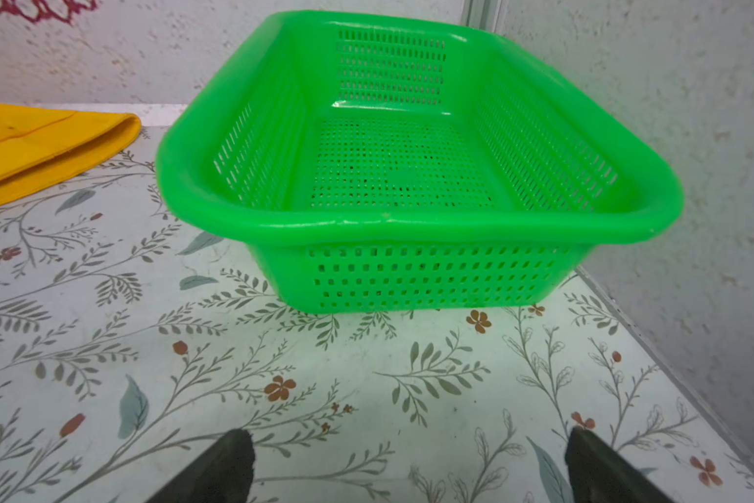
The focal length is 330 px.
Give the straight-line distance between the green basket near 410,168 and the tool tip. [centimeters] A rough figure will do. Don't use digits. Twenty-nine centimetres
How far must I push the gripper forward so the fingertips line up with the cloth near 28,138, in centimeters? A rough figure will do. Don't use digits. Twenty-four centimetres
which way to nudge the arm for the cloth near 28,138, left or right Left
In the image seen by the wrist camera, must the arm shift upward or downward to aim at the cloth near 28,138? Up
